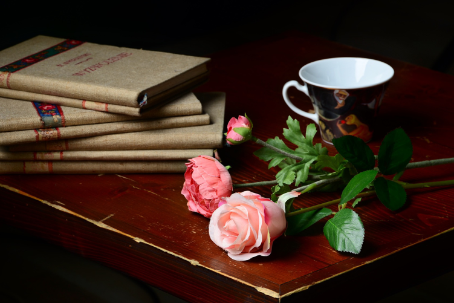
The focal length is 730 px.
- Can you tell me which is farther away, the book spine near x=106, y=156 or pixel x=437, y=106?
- pixel x=437, y=106
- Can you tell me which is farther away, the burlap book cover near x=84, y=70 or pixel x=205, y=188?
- the burlap book cover near x=84, y=70
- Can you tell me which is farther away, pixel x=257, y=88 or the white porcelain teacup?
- pixel x=257, y=88
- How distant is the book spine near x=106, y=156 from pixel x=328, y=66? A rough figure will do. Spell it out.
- twenty-four centimetres
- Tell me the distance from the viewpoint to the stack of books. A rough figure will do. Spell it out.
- sixty-three centimetres
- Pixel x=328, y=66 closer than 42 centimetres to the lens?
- nope
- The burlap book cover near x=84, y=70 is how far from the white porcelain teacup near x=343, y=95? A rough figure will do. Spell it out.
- twenty-four centimetres
